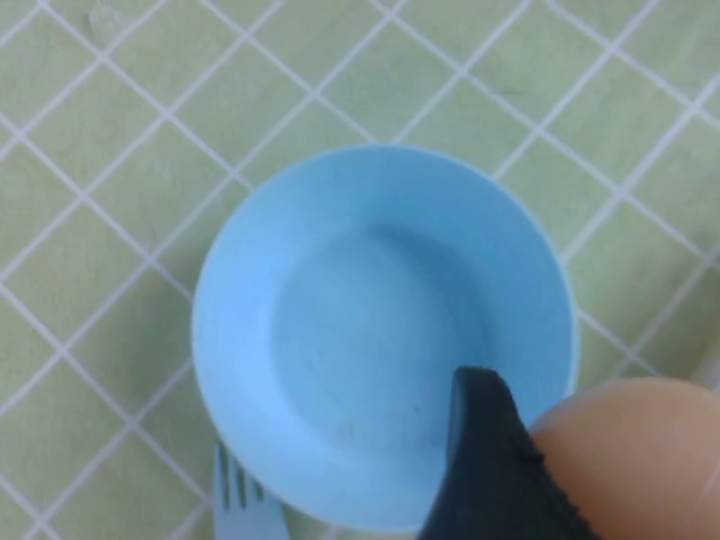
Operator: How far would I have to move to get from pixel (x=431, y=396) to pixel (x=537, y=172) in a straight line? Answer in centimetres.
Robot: ~10.0 cm
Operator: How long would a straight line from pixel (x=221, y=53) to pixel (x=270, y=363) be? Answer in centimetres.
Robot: ~14.0 cm
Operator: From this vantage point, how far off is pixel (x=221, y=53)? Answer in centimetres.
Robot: ~30.2 cm
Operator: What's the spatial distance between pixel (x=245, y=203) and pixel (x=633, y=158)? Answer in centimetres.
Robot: ~15.5 cm
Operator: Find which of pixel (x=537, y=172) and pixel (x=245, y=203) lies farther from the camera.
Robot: Pixel (x=537, y=172)
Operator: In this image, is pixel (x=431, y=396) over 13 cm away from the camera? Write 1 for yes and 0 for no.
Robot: 1
